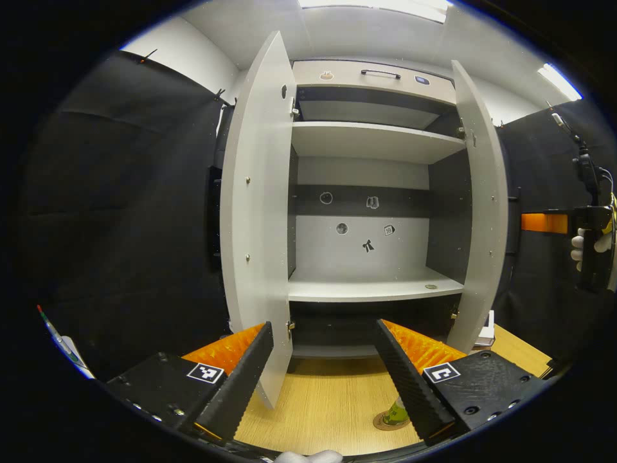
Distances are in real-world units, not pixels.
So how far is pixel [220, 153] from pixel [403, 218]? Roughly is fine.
Around 43 inches, point to point.
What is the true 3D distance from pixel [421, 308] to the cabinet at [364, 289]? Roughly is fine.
approx 14 inches
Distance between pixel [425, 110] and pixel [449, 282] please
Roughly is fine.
Around 24 inches, point to point.
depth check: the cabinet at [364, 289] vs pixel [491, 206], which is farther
The farther one is the cabinet at [364, 289].
